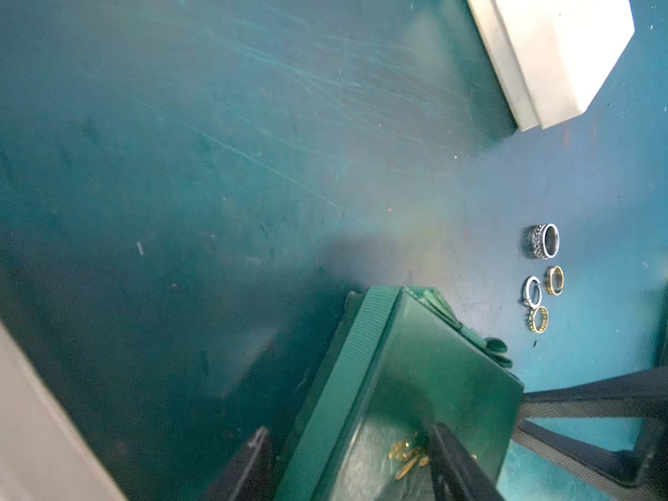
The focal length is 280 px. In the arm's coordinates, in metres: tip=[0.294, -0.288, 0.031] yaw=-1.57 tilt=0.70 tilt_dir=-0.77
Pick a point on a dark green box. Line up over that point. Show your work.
Dark green box: pixel (411, 368)
Going straight down, the gripper lands at: (352, 423)
Offset right in the image ~ 0.014 m
Offset up in the image ~ 0.019 m
Image right, in the arm's axes = (cos(yaw), sin(yaw)) = (cos(-1.57), sin(-1.57)) = (0.001, -1.000)
Image up, in the arm's axes = (-sin(yaw), cos(yaw)) = (1.000, 0.001)
Move = offset right * image right + offset up * image up = 0.014 * (0.001, -1.000) + 0.019 * (1.000, 0.001) = (0.019, -0.014) m
Target = tip + move = (0.294, -0.288) + (0.019, -0.014) = (0.313, -0.302) m
Length of the move = sqrt(0.019**2 + (-0.014)**2) = 0.024 m
Lined up already (within 0.02 m)? 0.024 >= 0.02, so no
